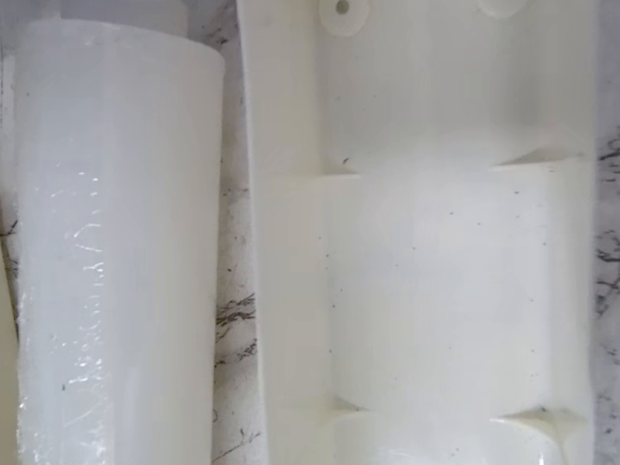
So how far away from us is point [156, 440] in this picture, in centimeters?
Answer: 16.6 centimeters
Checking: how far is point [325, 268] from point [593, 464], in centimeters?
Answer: 11.9 centimeters
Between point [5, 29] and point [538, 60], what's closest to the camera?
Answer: point [538, 60]
